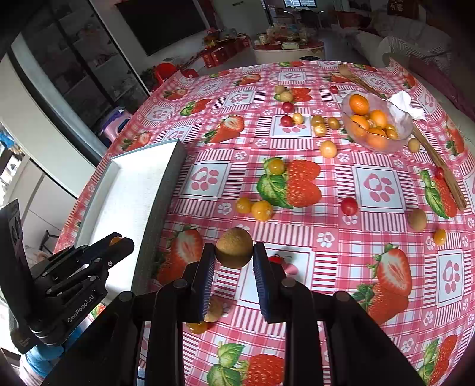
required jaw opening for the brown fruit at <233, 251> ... 3 centimeters.
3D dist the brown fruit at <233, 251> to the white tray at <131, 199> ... 27 centimeters.
